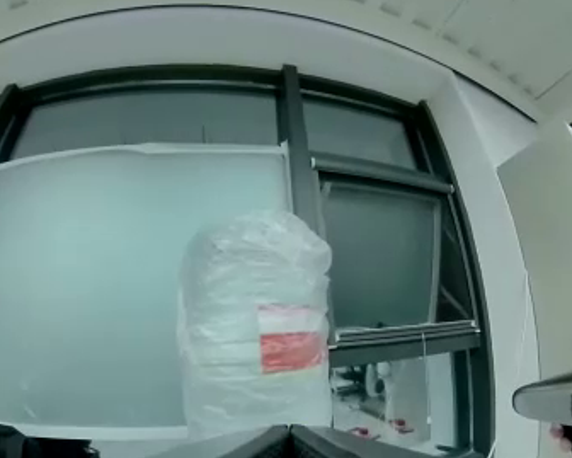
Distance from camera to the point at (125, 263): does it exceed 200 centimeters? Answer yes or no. No
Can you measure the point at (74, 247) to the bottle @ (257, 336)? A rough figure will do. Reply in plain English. The real-world distance between the point at (74, 247) and the bottle @ (257, 336) is approximately 99 centimeters.
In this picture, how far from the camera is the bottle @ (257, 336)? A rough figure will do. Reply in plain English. The camera's distance to the bottle @ (257, 336) comes out to 33 centimeters.
